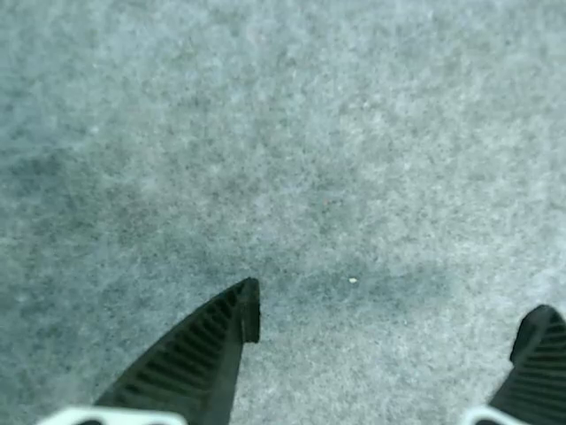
**What depth would a depth sensor at the camera report for the spot at pixel x=492, y=164? Measure in centimeters. Roughly is fine. Format: JSON**
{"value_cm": 12}

**Is the spot at pixel x=514, y=106 less than 6 centimeters out from the lens? Format: JSON**
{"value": false}

**Estimate the real-world distance between the spot at pixel x=311, y=271 and the spot at pixel x=416, y=307. Measure in centimeters. Roughly is fine. Format: JSON**
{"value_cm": 4}

